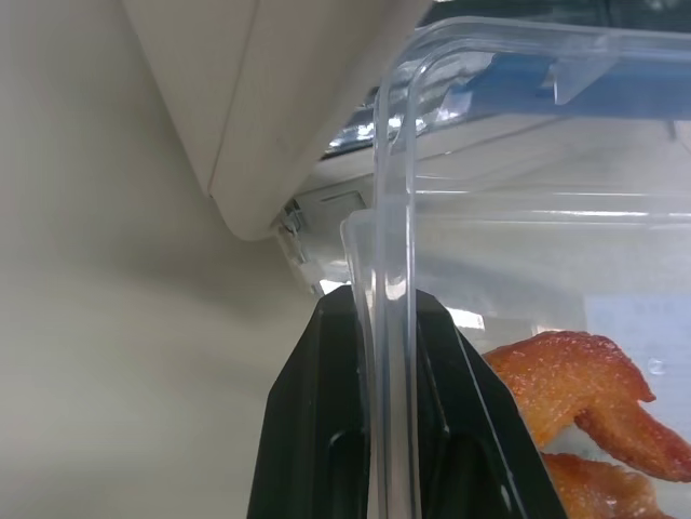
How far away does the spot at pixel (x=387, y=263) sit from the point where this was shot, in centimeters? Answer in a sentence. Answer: As far as I can tell, the spot at pixel (x=387, y=263) is 8.4 cm from the camera.
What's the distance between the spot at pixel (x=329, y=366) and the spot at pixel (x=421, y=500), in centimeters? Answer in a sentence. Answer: The vector from the spot at pixel (x=329, y=366) to the spot at pixel (x=421, y=500) has a length of 2.5 cm.
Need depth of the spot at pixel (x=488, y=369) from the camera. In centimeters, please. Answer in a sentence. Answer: The z-distance from the camera to the spot at pixel (x=488, y=369) is 7.0 cm.
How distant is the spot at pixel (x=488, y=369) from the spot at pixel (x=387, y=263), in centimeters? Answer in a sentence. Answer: From the spot at pixel (x=387, y=263) to the spot at pixel (x=488, y=369) it is 2.7 cm.
